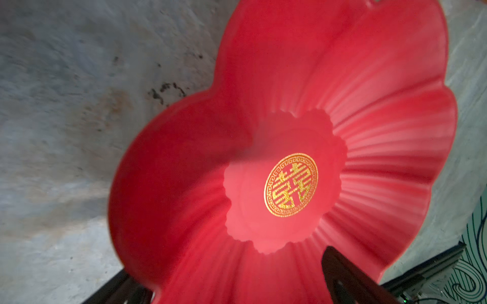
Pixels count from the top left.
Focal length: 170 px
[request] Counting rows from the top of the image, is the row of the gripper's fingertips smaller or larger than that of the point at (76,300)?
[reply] The row number is smaller for the gripper's fingertips.
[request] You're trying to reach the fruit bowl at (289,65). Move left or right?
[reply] I'd say right.
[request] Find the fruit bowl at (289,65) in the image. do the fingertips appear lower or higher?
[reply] The fingertips are lower in the image.
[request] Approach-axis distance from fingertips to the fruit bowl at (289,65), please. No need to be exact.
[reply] 0.06 m in the pointing direction.
